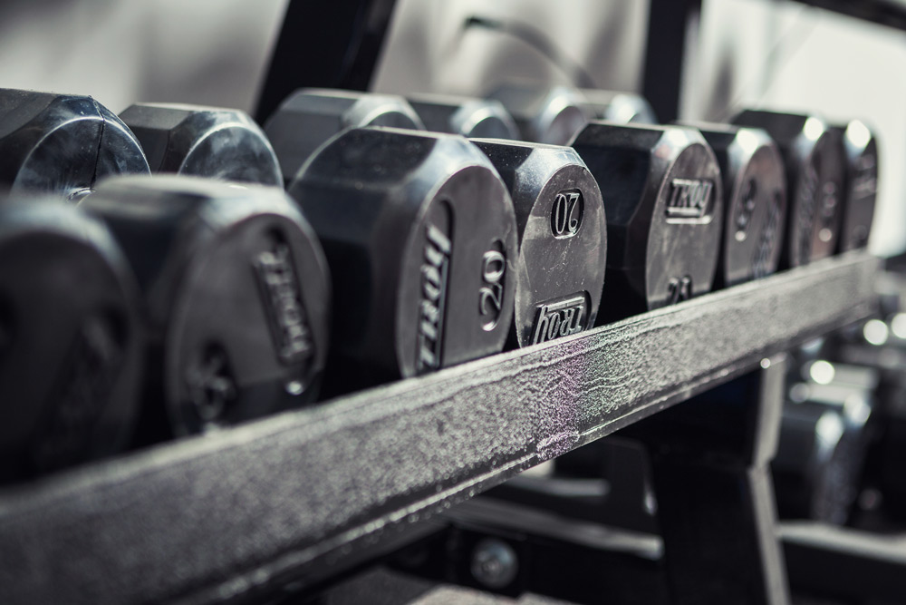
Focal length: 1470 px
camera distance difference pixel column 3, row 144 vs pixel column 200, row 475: 10.0 inches
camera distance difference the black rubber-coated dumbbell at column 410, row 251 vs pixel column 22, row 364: 6.9 inches
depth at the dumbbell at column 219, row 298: 26.1 inches
